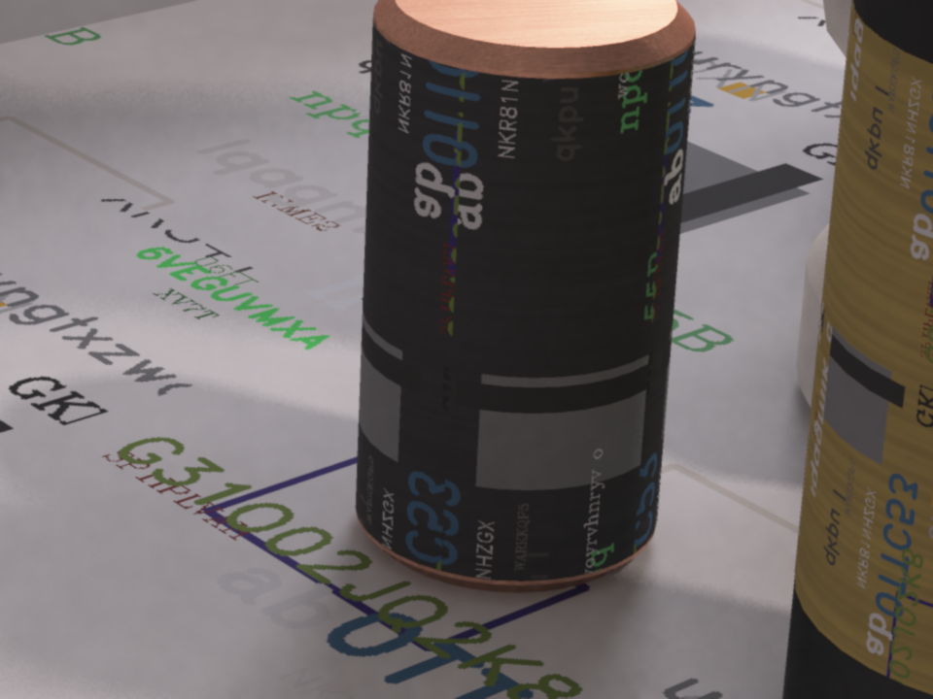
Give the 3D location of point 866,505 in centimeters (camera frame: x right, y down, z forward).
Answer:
(7.1, 2.8, 57.7)

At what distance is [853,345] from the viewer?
572 mm

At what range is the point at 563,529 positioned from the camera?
679mm

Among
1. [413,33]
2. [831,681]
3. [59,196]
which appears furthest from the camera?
[59,196]

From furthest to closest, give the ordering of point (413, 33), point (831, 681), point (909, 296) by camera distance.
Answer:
point (413, 33), point (831, 681), point (909, 296)

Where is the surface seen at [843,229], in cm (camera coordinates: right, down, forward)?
(6.6, -2.1, 57.2)

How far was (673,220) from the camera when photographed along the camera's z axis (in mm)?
669

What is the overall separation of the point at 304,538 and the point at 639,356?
88 mm

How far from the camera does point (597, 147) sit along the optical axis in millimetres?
644

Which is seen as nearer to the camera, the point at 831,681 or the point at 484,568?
the point at 831,681

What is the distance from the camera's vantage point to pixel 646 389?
0.679 meters

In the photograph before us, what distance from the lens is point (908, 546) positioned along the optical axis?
1.874 feet

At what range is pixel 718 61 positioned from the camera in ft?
3.278

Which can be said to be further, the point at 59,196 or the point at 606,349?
the point at 59,196

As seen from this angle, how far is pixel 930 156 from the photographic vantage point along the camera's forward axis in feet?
1.784

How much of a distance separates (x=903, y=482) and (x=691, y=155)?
0.366 m

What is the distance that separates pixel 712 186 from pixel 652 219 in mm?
246

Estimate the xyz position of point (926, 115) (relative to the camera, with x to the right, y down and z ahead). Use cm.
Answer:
(7.7, -3.9, 54.2)

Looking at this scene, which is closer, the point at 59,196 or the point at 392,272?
the point at 392,272

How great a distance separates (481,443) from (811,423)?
0.092 m

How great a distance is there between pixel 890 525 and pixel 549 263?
10.9cm

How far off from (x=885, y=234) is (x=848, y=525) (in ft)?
0.188

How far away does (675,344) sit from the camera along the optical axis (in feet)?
2.647
